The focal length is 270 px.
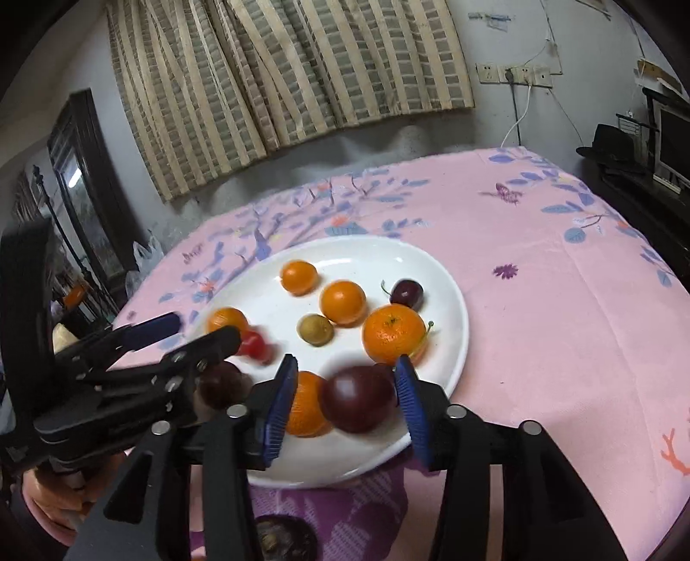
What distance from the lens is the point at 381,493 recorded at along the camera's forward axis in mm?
123

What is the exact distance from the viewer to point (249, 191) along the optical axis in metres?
1.083

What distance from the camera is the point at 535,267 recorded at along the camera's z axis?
20.8cm

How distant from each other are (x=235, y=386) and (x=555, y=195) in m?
0.454

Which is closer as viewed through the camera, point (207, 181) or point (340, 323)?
point (340, 323)

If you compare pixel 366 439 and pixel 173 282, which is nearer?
pixel 366 439

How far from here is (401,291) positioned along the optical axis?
21.0 centimetres

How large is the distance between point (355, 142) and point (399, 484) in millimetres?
1044

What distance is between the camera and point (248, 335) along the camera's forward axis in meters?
0.220

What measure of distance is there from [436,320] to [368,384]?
8.8cm

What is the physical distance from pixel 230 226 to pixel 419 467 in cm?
58.2

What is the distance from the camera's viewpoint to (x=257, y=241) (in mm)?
431

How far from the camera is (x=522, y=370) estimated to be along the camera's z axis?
148mm

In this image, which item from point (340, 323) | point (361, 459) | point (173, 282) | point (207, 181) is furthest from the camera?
point (207, 181)

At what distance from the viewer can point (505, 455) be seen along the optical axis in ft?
0.200

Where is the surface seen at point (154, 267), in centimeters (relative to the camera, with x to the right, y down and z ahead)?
(-96.0, -13.3, 106.8)

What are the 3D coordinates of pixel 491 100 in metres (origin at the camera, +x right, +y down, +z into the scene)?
(0.542, -0.724, 0.687)

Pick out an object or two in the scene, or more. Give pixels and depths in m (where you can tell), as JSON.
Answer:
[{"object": "dark fruit", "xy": [277, 537]}, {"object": "counter", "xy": [561, 302], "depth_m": 0.170}, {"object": "dark plum", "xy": [359, 398], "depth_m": 0.133}]
